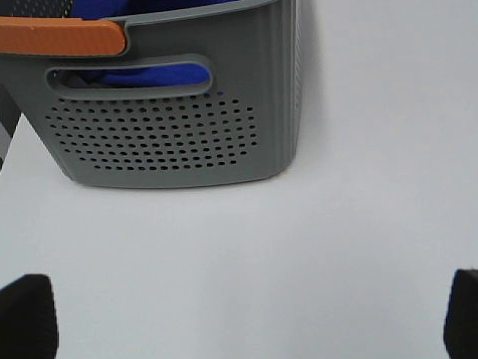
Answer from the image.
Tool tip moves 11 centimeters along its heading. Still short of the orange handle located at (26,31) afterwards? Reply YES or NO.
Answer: YES
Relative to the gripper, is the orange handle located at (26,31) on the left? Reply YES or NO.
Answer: YES
